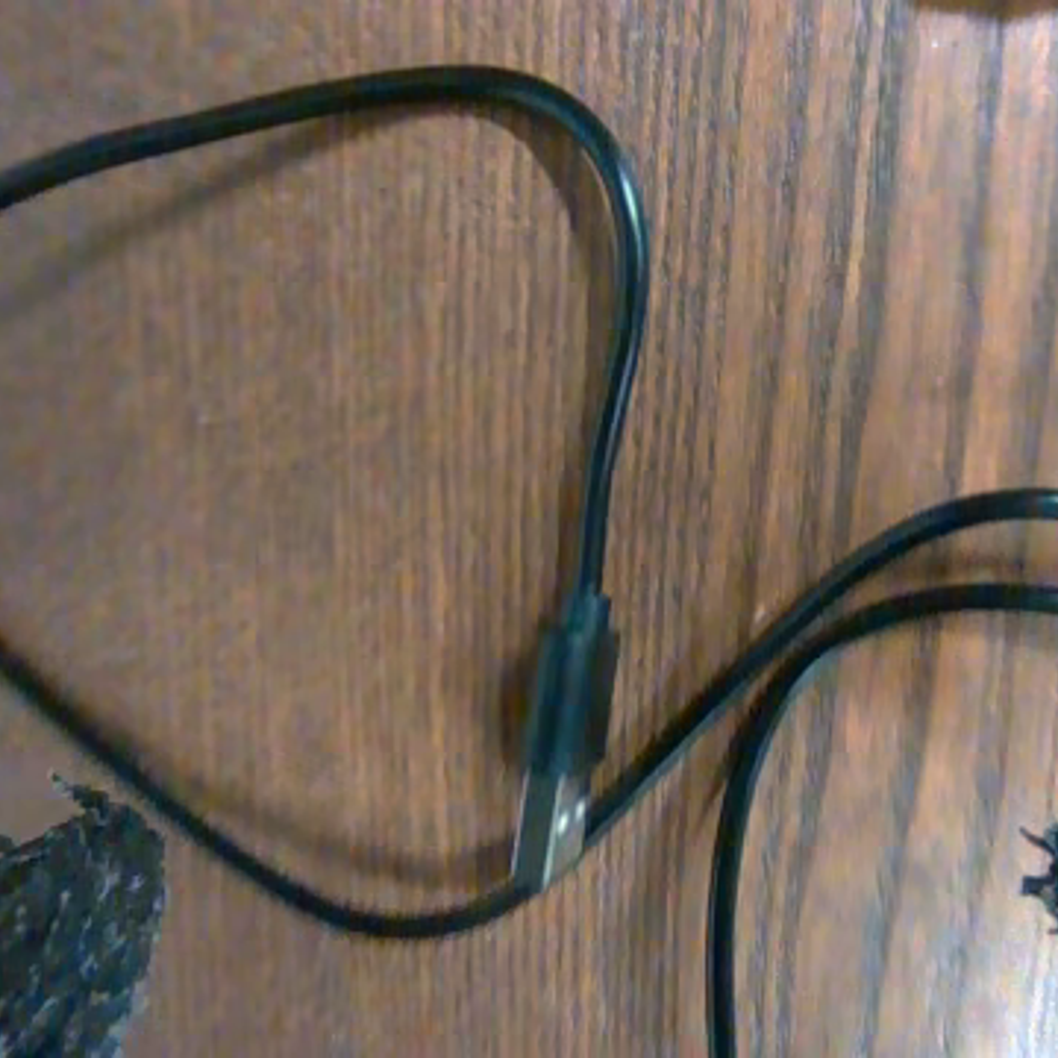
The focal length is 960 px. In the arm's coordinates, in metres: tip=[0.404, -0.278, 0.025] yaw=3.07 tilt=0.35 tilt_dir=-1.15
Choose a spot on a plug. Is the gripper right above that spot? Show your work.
Plug: pixel (568, 706)
Spot straight below the gripper: (663, 766)
Offset right in the picture ≈ -0.011 m
Offset up in the picture ≈ 0.009 m
Picture right, in the arm's axes = (cos(yaw), sin(yaw)) = (cos(3.07), sin(3.07)) = (-0.997, 0.072)
Picture up, in the arm's axes = (-sin(yaw), cos(yaw)) = (-0.072, -0.997)
Move = offset right × picture right + offset up × picture up = -0.011 × (-0.997, 0.072) + 0.009 × (-0.072, -0.997) = (0.010, -0.010) m
Target = tip + move = (0.404, -0.278) + (0.010, -0.010) = (0.414, -0.288) m
Length of the move = √(0.010² + (-0.010)²) = 0.014 m
Lined up (within 0.02 m)? 0.014 < 0.02, so yes
